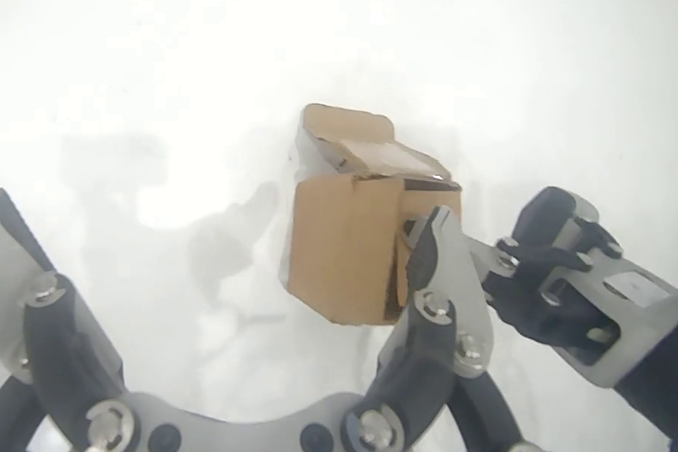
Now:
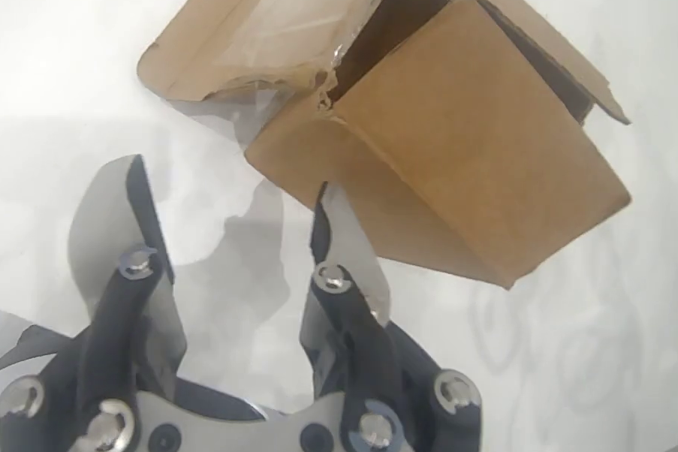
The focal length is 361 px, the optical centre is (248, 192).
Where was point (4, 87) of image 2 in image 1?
[45, 239]
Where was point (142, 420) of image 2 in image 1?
on the gripper
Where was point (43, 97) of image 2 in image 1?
[69, 242]
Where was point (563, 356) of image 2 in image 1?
hidden
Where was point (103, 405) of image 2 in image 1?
on the gripper
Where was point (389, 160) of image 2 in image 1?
moved
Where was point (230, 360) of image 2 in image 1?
[200, 395]
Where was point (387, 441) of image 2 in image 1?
on the gripper
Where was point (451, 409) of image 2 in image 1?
on the gripper
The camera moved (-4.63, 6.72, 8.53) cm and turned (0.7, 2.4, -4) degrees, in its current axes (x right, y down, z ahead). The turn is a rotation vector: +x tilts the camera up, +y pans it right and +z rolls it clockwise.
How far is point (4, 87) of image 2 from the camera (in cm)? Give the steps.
Match in image 1: (45, 239)
Lens distortion: too large to triangulate
Depth ≈ 14.3 cm
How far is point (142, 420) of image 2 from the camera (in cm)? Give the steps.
Match in image 1: it moves with the camera, so can't triangulate
Depth ≈ 6.1 cm
